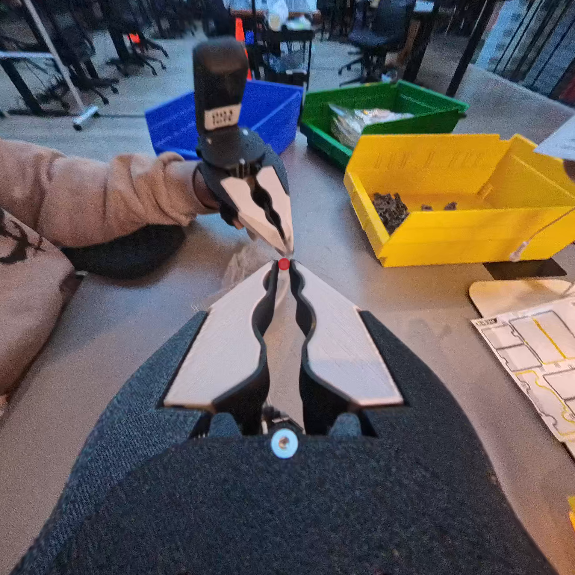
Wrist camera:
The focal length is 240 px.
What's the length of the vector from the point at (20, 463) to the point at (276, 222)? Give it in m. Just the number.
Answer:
0.311
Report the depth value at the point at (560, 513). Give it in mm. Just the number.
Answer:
193
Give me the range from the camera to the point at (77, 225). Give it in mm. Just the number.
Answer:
323
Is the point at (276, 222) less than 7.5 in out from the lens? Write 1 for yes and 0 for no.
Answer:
0
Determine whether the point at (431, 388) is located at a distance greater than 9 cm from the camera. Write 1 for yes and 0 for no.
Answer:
0
